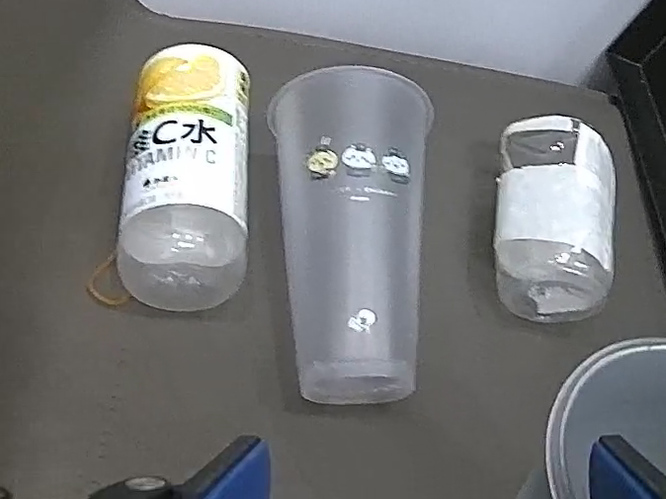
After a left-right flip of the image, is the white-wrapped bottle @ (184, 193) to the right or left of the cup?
right

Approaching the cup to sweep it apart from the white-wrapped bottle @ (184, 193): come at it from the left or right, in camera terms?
left

